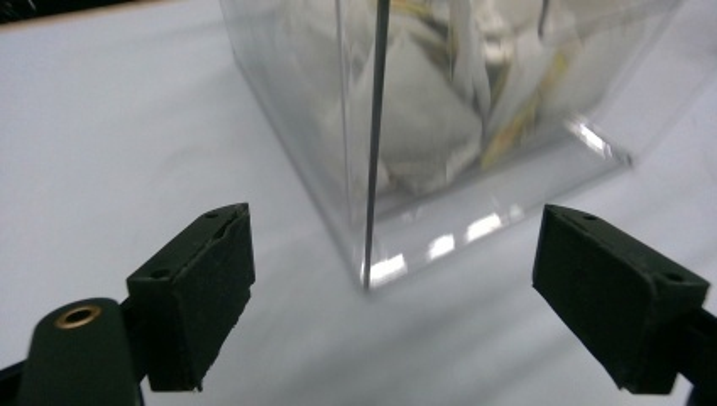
Give me the range from the camera to the spot at column 391, row 354. (in meters) Round it. Just the number. Answer: 0.13
Give me the range from the camera to the spot at column 195, row 137. (in meters) Round it. Just the number. Answer: 0.19
Give me the range from the camera to the spot at column 75, row 249. (in meters) Round it. Just the number. Answer: 0.15
Give me the range from the camera to the spot at column 690, row 183. (in meters) Round it. Just the number. Answer: 0.18
Give me the range from the camera to the spot at column 413, row 300. (in meters) Round it. Just the number. Answer: 0.14
Give me the range from the camera to the spot at column 93, row 207. (in meters) Round it. Just the number. Answer: 0.17
Please tell me the depth of the spot at column 230, row 389 as seen from the camera. (in meters) Round it. Just the number. Answer: 0.12
Work out how far the spot at column 391, row 354 is from the spot at column 75, row 249. (in meters) Round it. Just the number. Answer: 0.14
